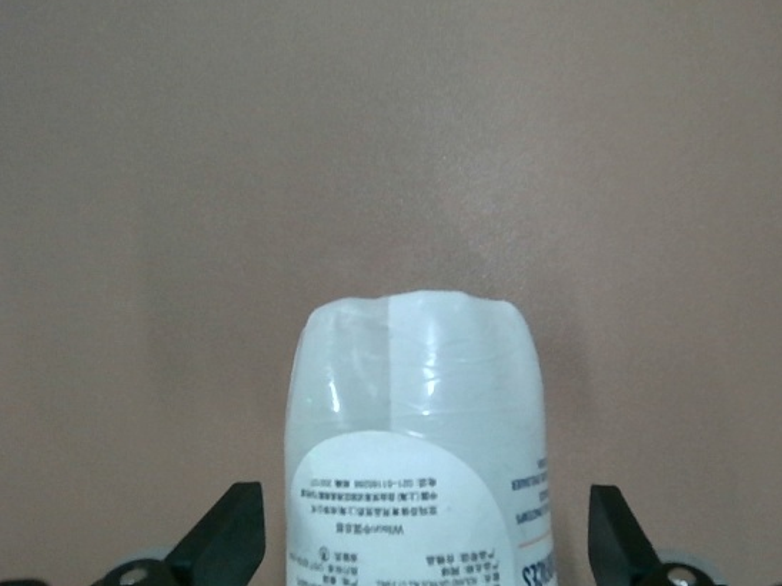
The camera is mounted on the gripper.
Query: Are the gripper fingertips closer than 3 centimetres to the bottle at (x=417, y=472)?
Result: Nope.
